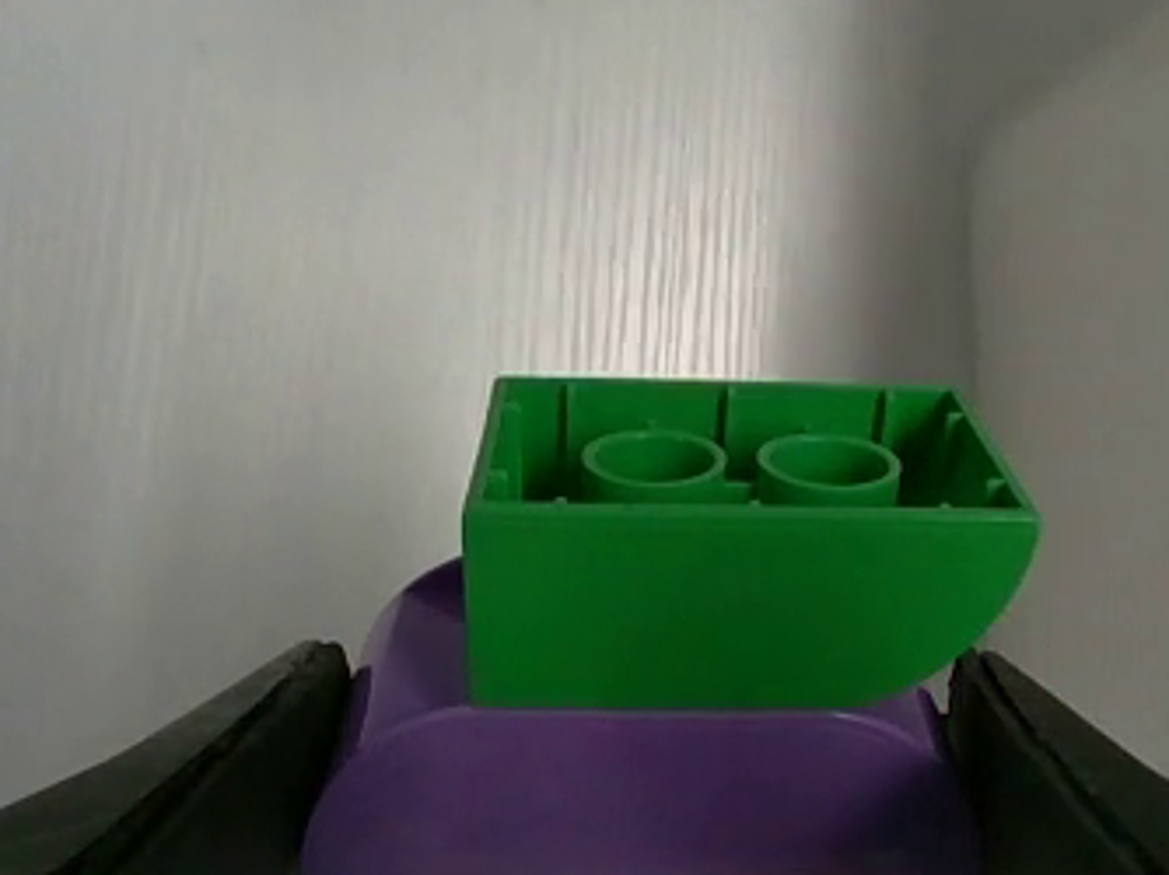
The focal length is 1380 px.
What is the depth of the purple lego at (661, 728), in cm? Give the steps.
True size ≈ 5.2 cm
Edge pixels: (348, 728), (939, 728)
Size in the image = 939 - 348 = 591 px
Distance = focal length · true size / size in the image = 1380 · 5.2 / 591 = 12.1 cm
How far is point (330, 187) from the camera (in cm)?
31.6
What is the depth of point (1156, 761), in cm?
27.7
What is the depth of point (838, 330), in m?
0.343
